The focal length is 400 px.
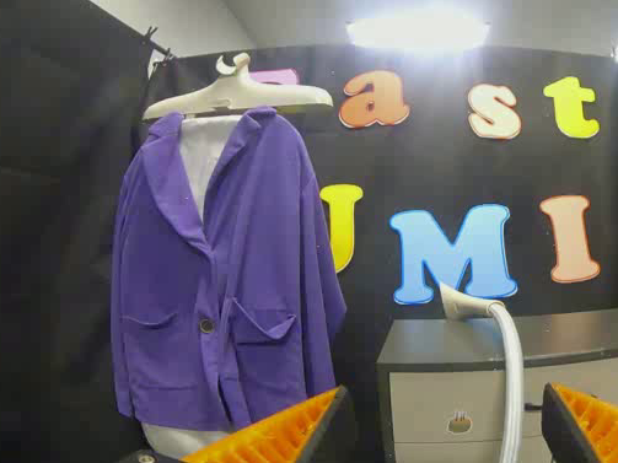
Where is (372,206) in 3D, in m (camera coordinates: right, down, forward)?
(0.188, -0.083, 1.185)

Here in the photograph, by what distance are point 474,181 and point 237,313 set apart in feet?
2.708

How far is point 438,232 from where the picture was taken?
108.9 cm

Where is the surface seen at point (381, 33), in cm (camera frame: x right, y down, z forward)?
(45.8, -179.5, 282.0)

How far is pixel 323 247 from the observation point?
64.5 centimetres

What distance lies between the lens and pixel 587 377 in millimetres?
412

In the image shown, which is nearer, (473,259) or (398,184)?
(473,259)

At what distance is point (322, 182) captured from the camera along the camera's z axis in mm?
1253

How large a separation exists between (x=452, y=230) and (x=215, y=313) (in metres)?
0.745

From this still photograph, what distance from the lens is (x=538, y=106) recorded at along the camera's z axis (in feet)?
3.445

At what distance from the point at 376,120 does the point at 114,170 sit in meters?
0.914

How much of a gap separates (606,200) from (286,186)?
89.9 cm

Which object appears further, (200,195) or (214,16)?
(214,16)

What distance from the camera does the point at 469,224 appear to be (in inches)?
41.50

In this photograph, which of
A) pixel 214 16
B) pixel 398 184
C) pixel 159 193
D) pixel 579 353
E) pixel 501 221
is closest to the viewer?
pixel 579 353

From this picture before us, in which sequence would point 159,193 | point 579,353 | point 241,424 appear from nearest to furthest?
1. point 579,353
2. point 241,424
3. point 159,193

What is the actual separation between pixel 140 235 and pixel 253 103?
0.326 m

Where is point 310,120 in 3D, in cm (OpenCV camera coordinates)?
(-1.2, -41.9, 131.4)

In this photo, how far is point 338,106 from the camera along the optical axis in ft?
4.276

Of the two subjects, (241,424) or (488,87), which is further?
(488,87)

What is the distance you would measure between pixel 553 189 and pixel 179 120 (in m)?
0.975

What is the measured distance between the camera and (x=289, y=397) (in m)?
0.553

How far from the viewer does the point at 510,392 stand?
1.374 feet
